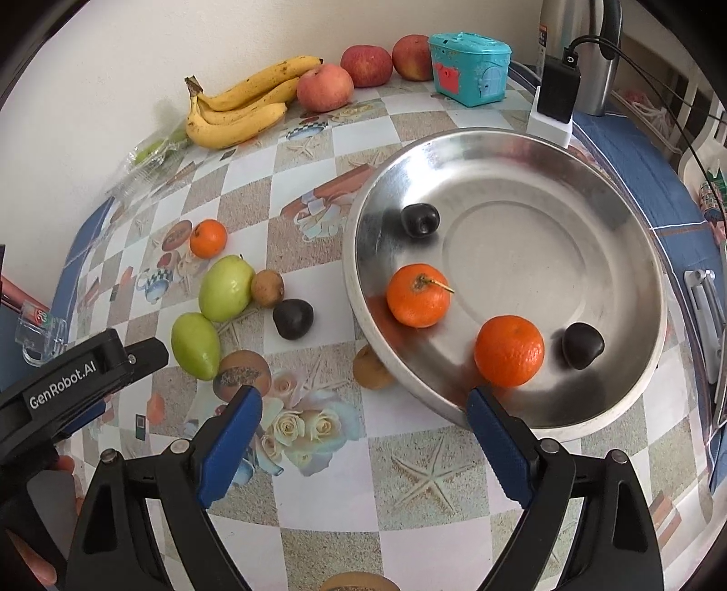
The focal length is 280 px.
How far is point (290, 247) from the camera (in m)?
0.211
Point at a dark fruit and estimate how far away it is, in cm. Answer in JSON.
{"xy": [584, 343], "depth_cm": 12.3}
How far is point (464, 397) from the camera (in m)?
0.130
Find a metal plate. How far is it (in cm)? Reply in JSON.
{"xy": [536, 238], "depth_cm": 17.1}
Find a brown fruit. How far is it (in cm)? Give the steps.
Position in the image: (268, 288)
Edge pixels: (267, 269), (267, 307)
Apparent span = 307 − 269 = 38 px
Actual span ≈ 2.6 cm
Distance from the camera = focal length × actual span ÷ apparent span = 280 × 2.6 ÷ 38 = 19.2 cm
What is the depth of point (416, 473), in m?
0.137
